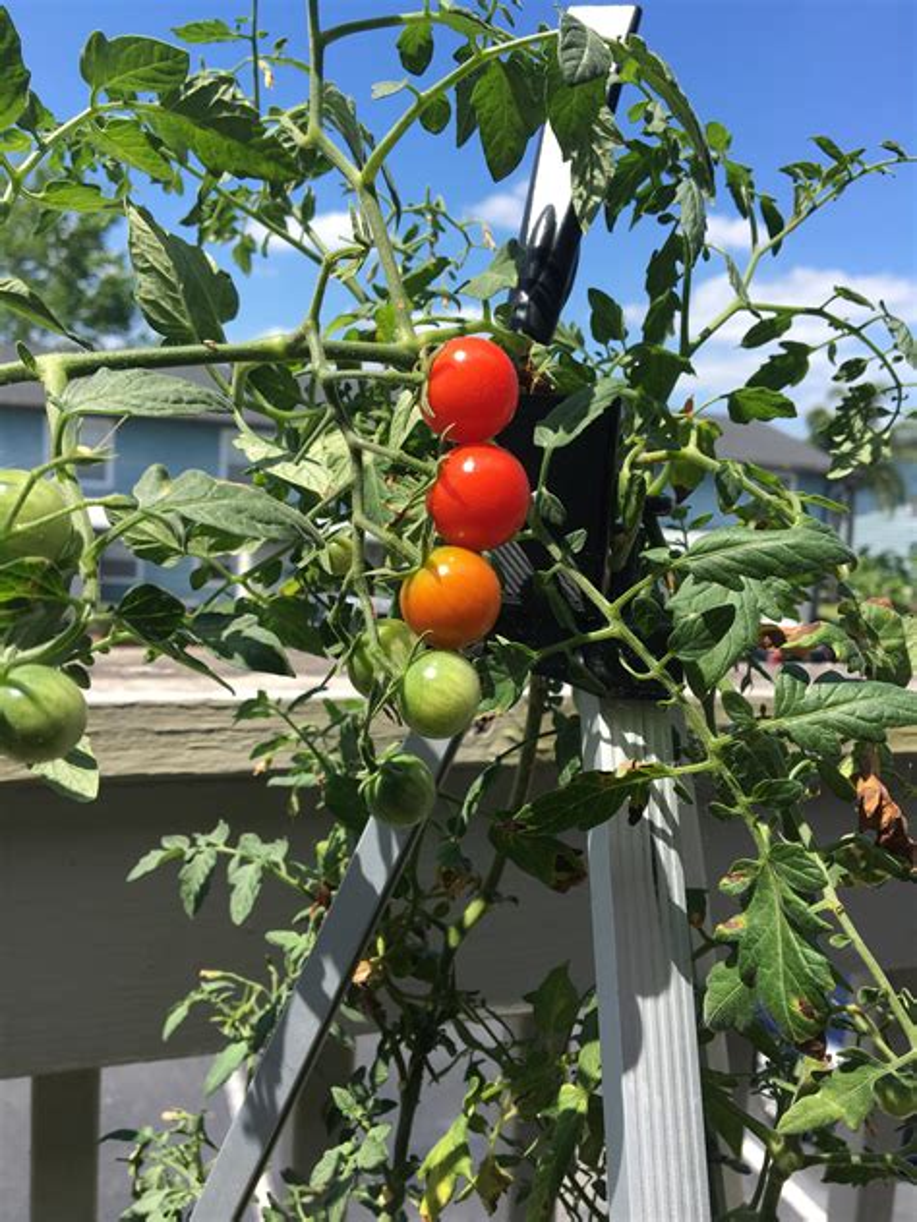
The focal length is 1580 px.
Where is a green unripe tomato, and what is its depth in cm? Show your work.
Position in the image: (440, 695)
Edges: (432, 737), (447, 654)
Size in the image = √((447 − 432)² + (737 − 654)²) = 84 px
Actual size ≈ 2.2 cm
Distance = focal length × actual size ÷ size in the image = 1580 × 2.2 ÷ 84 = 41.4 cm
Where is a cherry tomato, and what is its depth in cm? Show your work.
Position in the image: (478, 497)
Edges: (463, 546), (496, 445)
Size in the image = √((496 − 463)² + (546 − 445)²) = 106 px
Actual size ≈ 2.9 cm
Distance = focal length × actual size ÷ size in the image = 1580 × 2.9 ÷ 106 = 43.2 cm
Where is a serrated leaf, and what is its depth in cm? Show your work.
Position in the image: (763, 553)
Edges: (672, 563), (846, 548)
Size in the image = √((846 − 672)² + (563 − 548)²) = 175 px
Actual size ≈ 4.9 cm
Distance = focal length × actual size ÷ size in the image = 1580 × 4.9 ÷ 175 = 44.2 cm
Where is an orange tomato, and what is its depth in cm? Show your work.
Position in the image: (451, 598)
Edges: (426, 642), (474, 553)
Size in the image = √((474 − 426)² + (642 − 553)²) = 101 px
Actual size ≈ 2.7 cm
Distance = focal length × actual size ÷ size in the image = 1580 × 2.7 ÷ 101 = 42.2 cm
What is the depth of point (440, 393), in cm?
43.2
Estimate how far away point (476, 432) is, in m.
0.437
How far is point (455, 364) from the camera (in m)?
0.429
